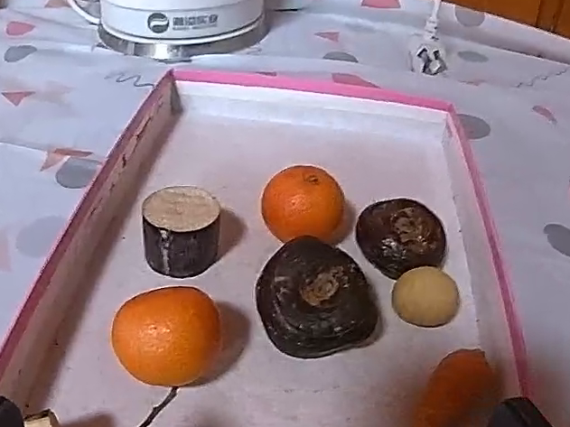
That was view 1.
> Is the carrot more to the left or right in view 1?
right
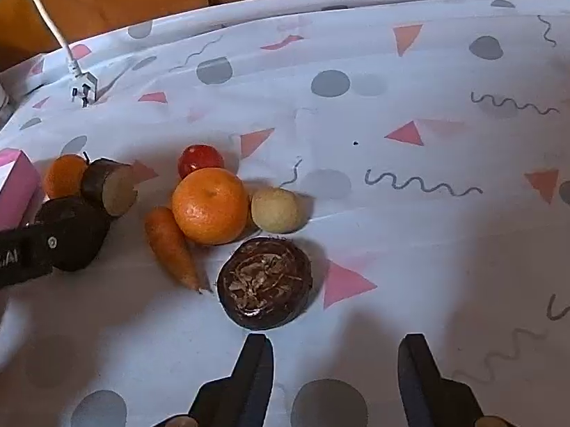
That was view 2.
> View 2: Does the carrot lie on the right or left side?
left
